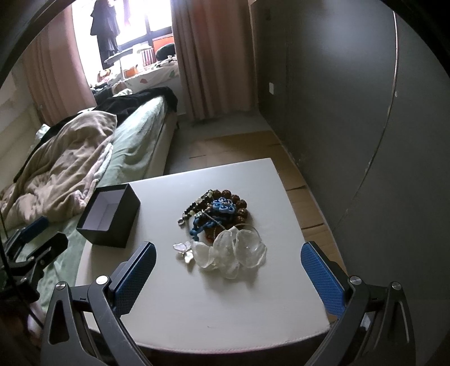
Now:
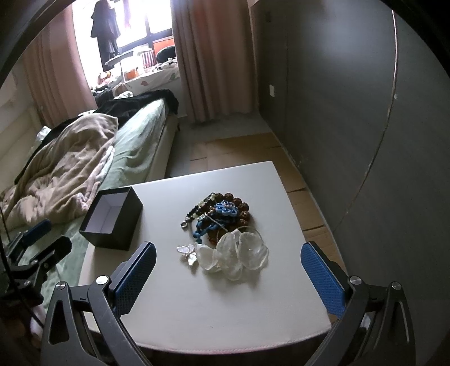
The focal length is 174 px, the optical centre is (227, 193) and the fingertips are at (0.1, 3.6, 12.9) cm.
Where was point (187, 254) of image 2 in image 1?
[183, 251]
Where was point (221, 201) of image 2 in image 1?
[219, 198]
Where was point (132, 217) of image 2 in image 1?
[129, 214]
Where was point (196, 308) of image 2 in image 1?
[192, 307]
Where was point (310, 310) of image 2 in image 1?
[309, 309]
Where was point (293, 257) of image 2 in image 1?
[292, 256]
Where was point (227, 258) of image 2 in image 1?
[224, 256]
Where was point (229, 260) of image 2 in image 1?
[225, 257]
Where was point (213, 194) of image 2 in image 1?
[211, 191]
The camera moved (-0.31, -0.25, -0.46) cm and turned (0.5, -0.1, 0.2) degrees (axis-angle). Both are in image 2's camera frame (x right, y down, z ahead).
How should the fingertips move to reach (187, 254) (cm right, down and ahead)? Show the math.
Same point in image 1: (183, 251)
Lens distortion: small
With the camera's turn undone = (183, 251) rotated by (-0.5, 0.1, -0.2) degrees = (183, 253)
Shift in x = 183 − 187 = -4 px, too small to triangulate
Depth ≈ 26.1 cm
Right of the camera ≈ -6.5 cm
Down from the camera ≈ 9.6 cm
Offset = (right, down, depth) − fingertips = (-6.5, 9.6, 26.1) − (0.1, 3.6, 12.9) = (-6.6, 6.0, 13.2) cm
Between the fingers? no
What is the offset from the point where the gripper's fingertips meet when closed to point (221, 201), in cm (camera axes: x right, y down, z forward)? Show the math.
Same point in image 1: (219, 198)
Lens distortion: small
With the camera's turn undone = (219, 198) rotated by (-0.5, 0.1, -0.2) degrees = (219, 200)
Shift in x = 219 − 221 = -2 px, too small to triangulate
Depth ≈ 29.7 cm
Right of the camera = (x − centre x) × depth ÷ focal length = (221 − 227) × 29.7 ÷ 174 = -1.0 cm
Down from the camera = (y − centre y) × depth ÷ focal length = (201 − 193) × 29.7 ÷ 174 = 1.4 cm
Offset = (right, down, depth) − fingertips = (-1.0, 1.4, 29.7) − (0.1, 3.6, 12.9) = (-1.1, -2.2, 16.8) cm
Between the fingers? no
